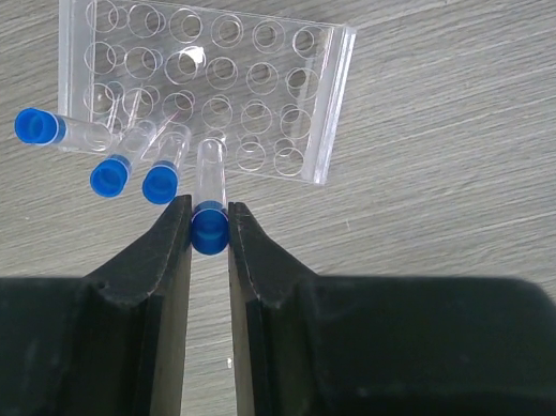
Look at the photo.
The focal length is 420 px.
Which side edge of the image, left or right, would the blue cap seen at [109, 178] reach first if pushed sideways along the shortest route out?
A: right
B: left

B

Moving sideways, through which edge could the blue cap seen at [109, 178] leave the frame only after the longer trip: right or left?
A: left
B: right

B

